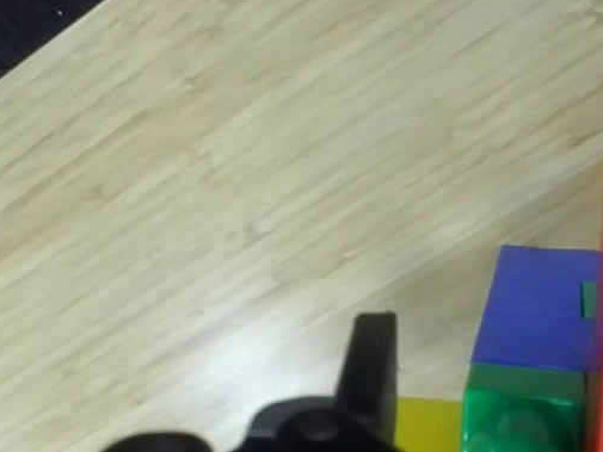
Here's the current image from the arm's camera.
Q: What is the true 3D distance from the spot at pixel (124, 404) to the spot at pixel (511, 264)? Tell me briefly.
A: ~0.184 m
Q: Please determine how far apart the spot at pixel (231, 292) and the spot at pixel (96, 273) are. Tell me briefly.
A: Roughly 0.057 m.
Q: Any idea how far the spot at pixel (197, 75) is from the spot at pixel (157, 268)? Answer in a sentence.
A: I'd say 0.082 m.
